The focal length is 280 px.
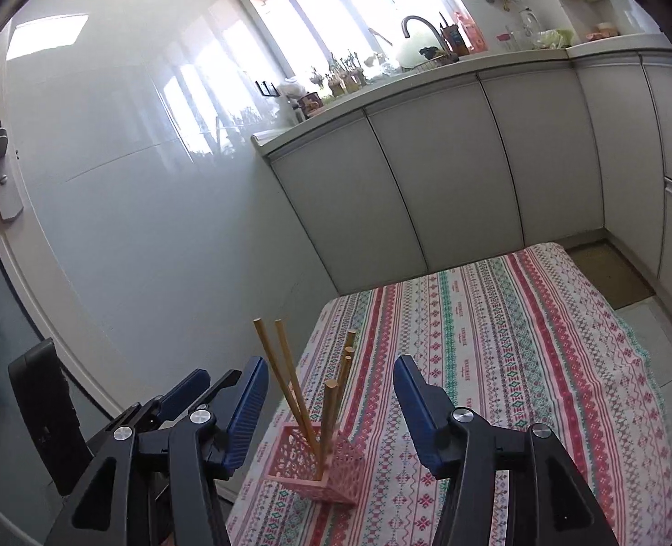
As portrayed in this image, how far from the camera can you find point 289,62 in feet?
4.272

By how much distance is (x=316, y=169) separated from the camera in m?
0.954

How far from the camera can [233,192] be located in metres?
0.773

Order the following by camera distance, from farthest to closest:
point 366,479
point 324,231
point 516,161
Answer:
1. point 324,231
2. point 516,161
3. point 366,479

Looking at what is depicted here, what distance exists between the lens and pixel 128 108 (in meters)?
0.454

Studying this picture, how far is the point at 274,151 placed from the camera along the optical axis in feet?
3.113

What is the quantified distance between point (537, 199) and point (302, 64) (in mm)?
1404

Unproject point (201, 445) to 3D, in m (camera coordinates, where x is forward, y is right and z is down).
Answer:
(0.062, -0.039, 0.049)

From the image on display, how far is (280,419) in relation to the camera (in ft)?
1.408

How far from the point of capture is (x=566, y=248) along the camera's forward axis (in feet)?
2.736

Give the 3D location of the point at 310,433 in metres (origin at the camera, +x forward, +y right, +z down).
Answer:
(0.269, -0.028, 0.174)

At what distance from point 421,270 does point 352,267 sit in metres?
0.278

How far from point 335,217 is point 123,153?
2.478ft

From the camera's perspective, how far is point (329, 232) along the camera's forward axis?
1.079 meters

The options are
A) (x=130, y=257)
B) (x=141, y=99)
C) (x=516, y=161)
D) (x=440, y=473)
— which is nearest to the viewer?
(x=440, y=473)

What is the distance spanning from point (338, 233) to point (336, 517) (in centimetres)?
93.9

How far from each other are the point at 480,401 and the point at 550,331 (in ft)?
0.529

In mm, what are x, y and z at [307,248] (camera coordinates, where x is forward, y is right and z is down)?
(1085, -110, -96)

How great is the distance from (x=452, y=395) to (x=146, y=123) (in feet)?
2.805

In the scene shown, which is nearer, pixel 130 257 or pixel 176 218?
pixel 130 257

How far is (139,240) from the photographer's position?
0.471 metres

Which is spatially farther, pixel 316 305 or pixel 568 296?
pixel 316 305

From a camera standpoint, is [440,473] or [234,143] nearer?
[440,473]
